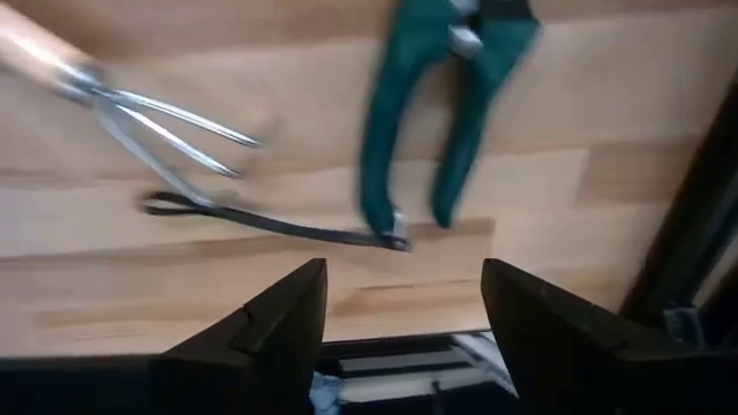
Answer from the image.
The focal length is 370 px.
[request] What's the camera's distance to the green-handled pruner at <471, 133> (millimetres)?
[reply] 146mm or so.
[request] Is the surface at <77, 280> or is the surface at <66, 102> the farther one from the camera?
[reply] The surface at <77, 280> is farther.
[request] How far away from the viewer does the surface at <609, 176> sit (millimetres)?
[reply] The depth is 179mm.
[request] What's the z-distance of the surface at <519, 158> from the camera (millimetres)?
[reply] It's roughly 172mm from the lens.
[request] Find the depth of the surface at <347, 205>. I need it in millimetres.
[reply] Roughly 188mm from the viewpoint.
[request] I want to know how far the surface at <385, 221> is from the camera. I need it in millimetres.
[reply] I'd estimate 170mm.
